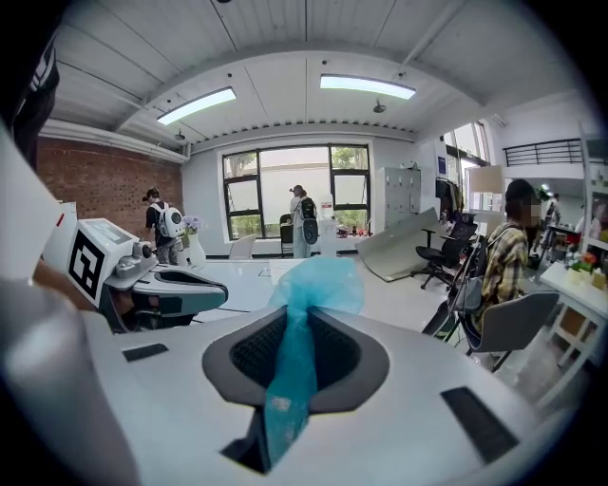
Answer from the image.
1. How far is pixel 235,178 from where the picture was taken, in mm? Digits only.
3256
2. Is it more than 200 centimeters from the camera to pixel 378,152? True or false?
True.
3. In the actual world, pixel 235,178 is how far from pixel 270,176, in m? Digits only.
0.896
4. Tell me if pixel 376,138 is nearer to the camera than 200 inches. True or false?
True.
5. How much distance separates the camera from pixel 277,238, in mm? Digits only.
3437
